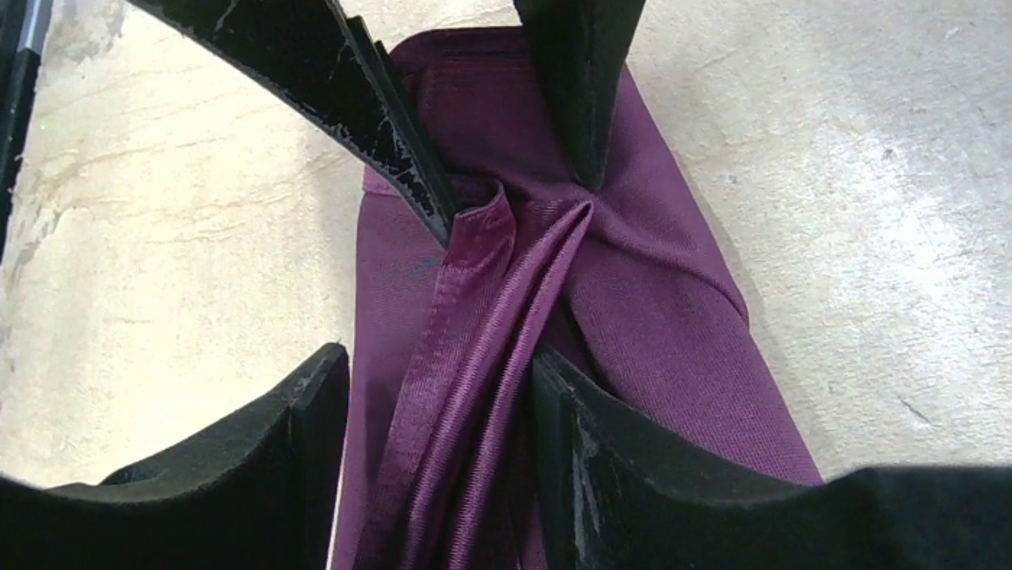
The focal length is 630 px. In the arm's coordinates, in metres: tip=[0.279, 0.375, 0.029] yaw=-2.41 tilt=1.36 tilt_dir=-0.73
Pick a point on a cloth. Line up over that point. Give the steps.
Cloth: at (586, 269)
Spot straight below the gripper: (435, 355)
Offset right in the image ≈ 0.037 m
Offset up in the image ≈ 0.017 m
Image right, in the arm's axes = (cos(yaw), sin(yaw)) = (cos(-2.41), sin(-2.41)) = (-0.744, -0.668)
Image up, in the arm's axes = (-sin(yaw), cos(yaw)) = (0.668, -0.744)
Move = offset right × image right + offset up × image up = 0.037 × (-0.744, -0.668) + 0.017 × (0.668, -0.744) = (-0.016, -0.037) m
Target = tip + move = (0.279, 0.375) + (-0.016, -0.037) = (0.263, 0.338) m
Distance to move = √((-0.016)² + (-0.037)²) = 0.040 m
Lined up before the move (within 0.02 m)? 0.040 ≥ 0.02, so no
